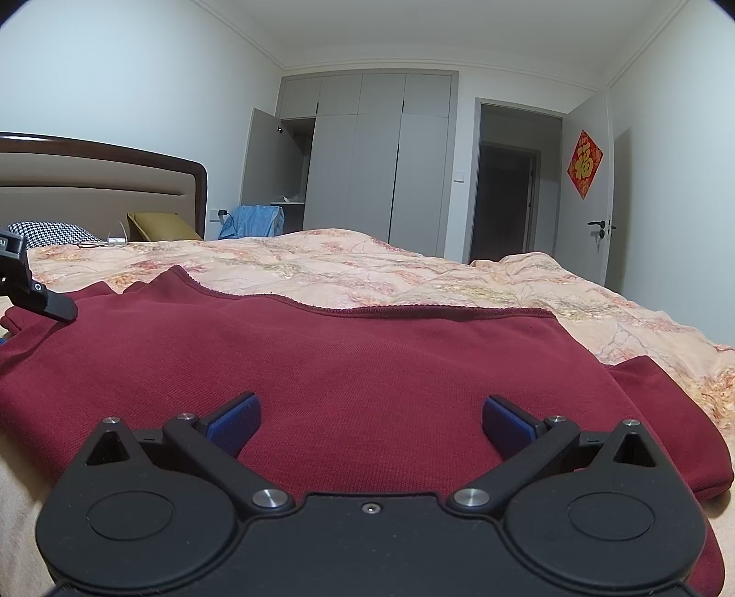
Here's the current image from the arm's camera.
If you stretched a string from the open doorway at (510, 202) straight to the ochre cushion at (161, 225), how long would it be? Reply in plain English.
The straight-line distance between the open doorway at (510, 202) and the ochre cushion at (161, 225) is 13.2 ft.
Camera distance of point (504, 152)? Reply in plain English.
Point (504, 152) sits 12.7 ft from the camera.
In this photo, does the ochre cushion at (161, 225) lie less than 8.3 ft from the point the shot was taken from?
Yes.
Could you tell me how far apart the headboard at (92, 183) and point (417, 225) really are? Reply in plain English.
The distance from the headboard at (92, 183) to point (417, 225) is 8.1 ft.
